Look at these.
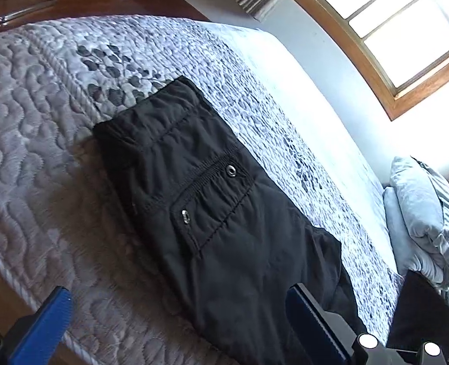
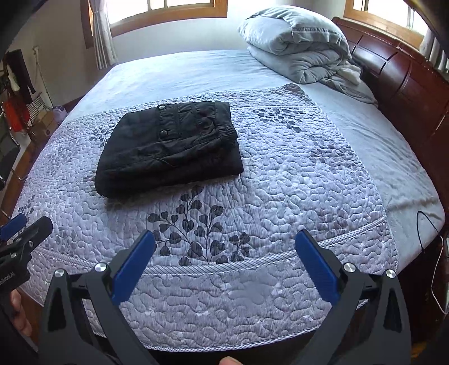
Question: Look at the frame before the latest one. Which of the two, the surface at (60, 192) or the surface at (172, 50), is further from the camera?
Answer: the surface at (172, 50)

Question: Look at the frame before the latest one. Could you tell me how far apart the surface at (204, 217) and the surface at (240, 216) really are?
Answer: 48 millimeters

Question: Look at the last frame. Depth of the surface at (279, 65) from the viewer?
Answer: 767 millimeters

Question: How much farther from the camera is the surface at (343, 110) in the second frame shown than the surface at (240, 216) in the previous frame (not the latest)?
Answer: 323 millimeters

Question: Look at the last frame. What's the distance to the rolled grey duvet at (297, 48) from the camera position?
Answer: 703 millimeters

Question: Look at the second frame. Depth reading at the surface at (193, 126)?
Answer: 363 millimeters

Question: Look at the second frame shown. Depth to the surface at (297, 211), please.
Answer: 326 millimeters

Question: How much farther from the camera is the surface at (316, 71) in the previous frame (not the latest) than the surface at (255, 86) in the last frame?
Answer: 1140 millimeters

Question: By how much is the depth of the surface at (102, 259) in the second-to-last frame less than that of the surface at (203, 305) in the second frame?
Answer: 38 millimeters

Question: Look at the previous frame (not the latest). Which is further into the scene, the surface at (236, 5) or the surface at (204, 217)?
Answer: the surface at (236, 5)

